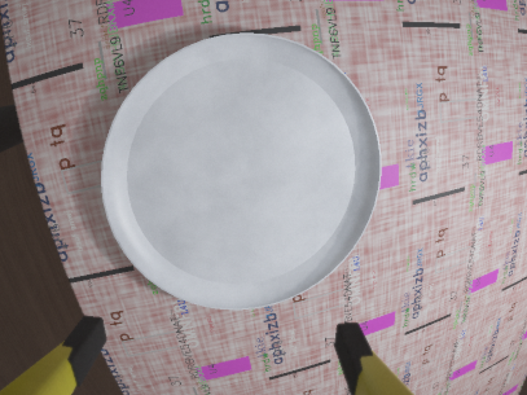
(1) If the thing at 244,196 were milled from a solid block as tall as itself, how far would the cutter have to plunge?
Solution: approx. 1.6 cm
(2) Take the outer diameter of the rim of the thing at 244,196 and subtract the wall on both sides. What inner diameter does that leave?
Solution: approx. 24.1 cm
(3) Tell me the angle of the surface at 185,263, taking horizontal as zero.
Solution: approx. 1°
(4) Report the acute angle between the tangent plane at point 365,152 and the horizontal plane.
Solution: approx. 35°
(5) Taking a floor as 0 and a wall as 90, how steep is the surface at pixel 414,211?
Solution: approx. 0°
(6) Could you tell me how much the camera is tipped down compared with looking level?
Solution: approx. 68°
